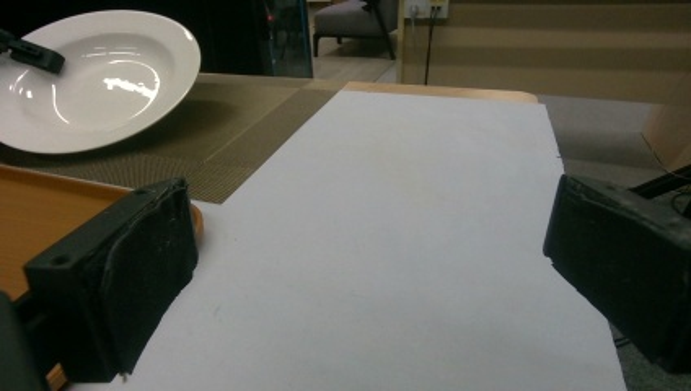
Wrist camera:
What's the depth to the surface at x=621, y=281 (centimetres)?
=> Depth: 7 cm.
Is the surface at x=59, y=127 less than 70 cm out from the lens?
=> yes
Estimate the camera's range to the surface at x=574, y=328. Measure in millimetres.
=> Depth: 159 mm.
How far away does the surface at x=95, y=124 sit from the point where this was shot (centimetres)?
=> That's 36 cm.
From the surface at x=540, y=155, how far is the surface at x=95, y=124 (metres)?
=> About 0.42 m apart.
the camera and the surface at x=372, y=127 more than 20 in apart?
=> no
